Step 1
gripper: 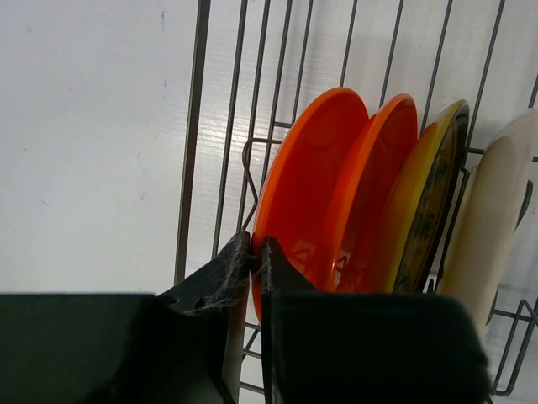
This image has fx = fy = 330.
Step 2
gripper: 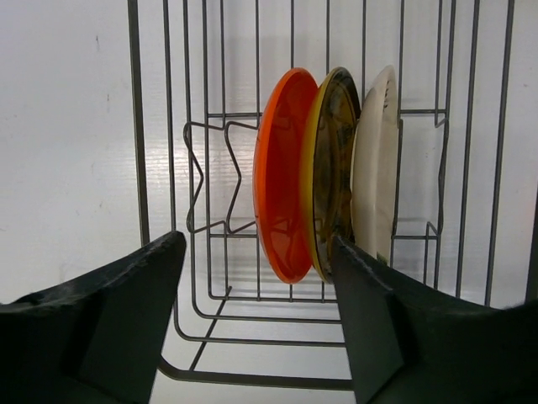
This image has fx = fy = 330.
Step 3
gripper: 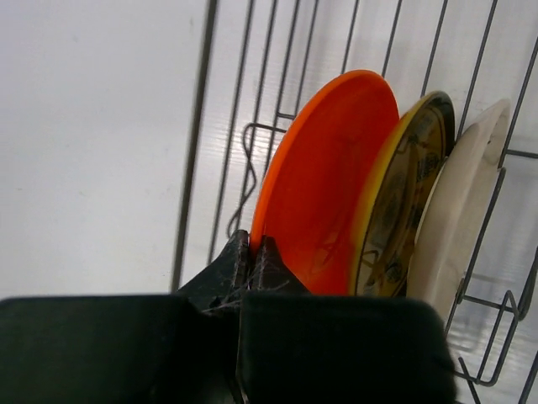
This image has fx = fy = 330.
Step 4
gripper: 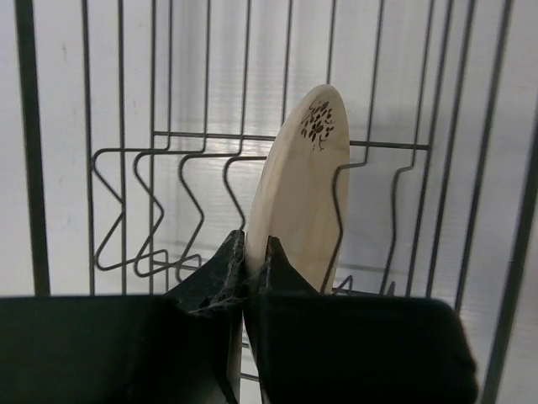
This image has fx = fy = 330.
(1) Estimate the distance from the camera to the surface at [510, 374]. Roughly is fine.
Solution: 10in.
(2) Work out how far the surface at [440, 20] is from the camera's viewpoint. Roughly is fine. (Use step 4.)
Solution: 9in.
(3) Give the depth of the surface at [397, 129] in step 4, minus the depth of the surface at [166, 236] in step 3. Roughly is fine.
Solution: -4in.
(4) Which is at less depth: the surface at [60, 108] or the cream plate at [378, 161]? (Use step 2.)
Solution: The cream plate at [378, 161].
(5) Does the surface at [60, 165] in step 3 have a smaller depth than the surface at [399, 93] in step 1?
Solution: Nope.
